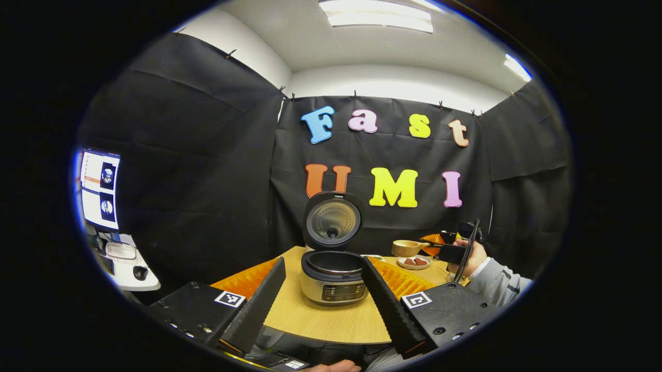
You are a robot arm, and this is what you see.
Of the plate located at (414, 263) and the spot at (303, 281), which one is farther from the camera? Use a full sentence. Between the spot at (303, 281) and the plate located at (414, 263), the more distant from the lens is the plate located at (414, 263).
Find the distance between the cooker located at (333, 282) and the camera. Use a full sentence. The camera sees the cooker located at (333, 282) at a depth of 363 mm.
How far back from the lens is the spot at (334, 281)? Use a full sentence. The spot at (334, 281) is at a depth of 364 mm.
